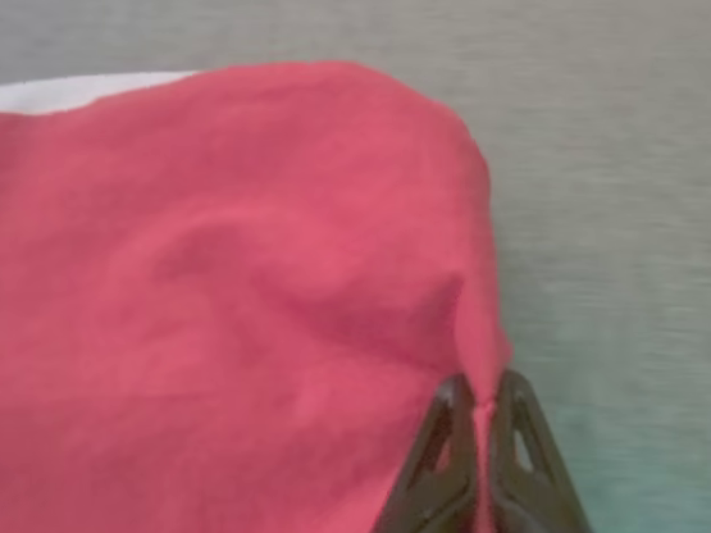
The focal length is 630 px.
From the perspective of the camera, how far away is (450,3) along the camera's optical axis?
22.4 cm

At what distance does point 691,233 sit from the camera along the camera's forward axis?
0.150 m

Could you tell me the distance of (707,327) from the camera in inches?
5.27

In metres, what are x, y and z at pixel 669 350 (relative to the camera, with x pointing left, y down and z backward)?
(-0.070, 0.018, -0.132)

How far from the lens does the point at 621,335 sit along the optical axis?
0.136 metres

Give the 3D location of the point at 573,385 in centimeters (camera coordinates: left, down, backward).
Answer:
(-4.7, 2.6, -13.1)

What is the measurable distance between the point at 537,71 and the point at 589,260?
74 mm

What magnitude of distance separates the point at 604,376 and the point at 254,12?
17.4 centimetres

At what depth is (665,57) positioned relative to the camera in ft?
0.629

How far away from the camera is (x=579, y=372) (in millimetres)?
132

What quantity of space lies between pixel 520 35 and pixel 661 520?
15.7 centimetres

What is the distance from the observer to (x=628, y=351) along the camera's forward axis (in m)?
0.134

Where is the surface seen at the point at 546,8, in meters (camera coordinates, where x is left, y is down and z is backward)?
(-0.065, -0.088, -0.216)

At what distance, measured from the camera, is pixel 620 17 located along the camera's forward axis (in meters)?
0.208

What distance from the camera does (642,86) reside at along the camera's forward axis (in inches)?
7.25
